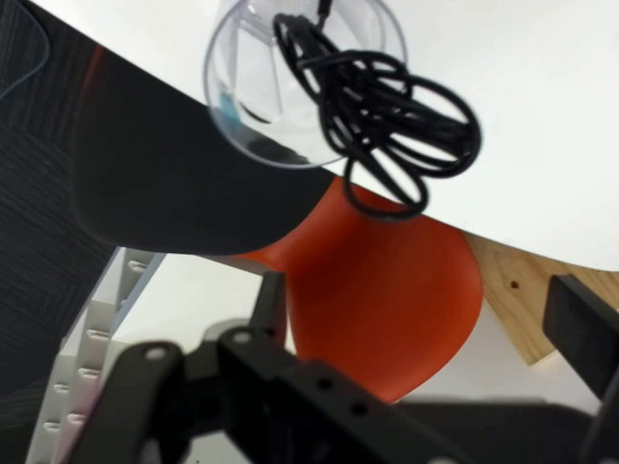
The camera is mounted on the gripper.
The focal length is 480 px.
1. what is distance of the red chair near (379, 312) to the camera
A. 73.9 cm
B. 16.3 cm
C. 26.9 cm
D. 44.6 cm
A.
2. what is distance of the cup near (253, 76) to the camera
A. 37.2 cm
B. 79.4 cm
A.
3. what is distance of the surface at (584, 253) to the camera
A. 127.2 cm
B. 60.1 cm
B.
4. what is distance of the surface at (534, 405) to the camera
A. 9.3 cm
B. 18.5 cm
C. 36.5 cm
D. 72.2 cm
A.
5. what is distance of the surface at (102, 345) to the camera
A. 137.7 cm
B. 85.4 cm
A.
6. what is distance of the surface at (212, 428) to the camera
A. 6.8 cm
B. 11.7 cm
B.
